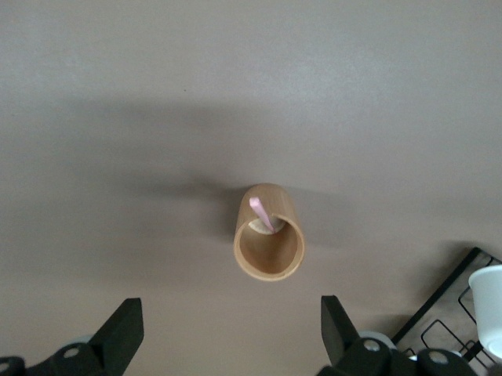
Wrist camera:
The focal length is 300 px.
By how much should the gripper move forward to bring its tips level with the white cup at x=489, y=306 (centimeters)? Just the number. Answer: 18.3
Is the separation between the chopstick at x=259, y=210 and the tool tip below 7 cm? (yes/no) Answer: no
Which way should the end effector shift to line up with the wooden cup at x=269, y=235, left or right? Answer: right
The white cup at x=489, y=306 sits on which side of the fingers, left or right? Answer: right
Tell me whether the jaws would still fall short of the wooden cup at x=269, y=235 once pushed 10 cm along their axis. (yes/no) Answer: yes
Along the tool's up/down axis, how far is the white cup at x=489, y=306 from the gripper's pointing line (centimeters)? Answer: 10.4 down
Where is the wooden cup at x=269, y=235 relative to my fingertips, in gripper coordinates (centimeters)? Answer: 3.8 right, 4.0 down, 27.6 forward
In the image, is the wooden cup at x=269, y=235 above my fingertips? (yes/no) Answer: yes
